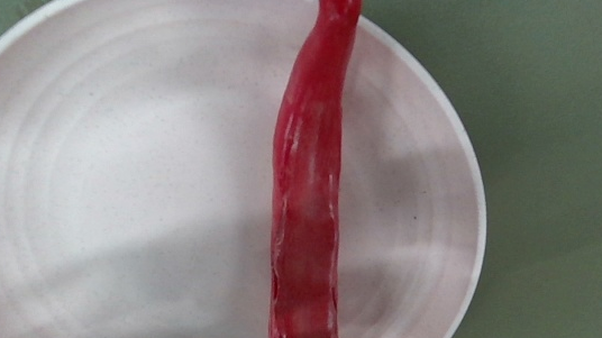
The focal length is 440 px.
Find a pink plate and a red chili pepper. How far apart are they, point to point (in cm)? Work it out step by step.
Pink plate: at (103, 200), depth ≈ 17.3 cm
Red chili pepper: at (309, 224), depth ≈ 15.0 cm
Gap in the image plane ≈ 8.1 cm
Depth gap = 17.3 − 15.0 = 2.3 cm
Straight-line distance = √(gap in the image plane² + depth gap²) = √(8.1² + 2.3²) = 8.4 cm
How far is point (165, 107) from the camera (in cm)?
15.9
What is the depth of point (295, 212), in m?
0.148
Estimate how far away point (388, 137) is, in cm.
16.2
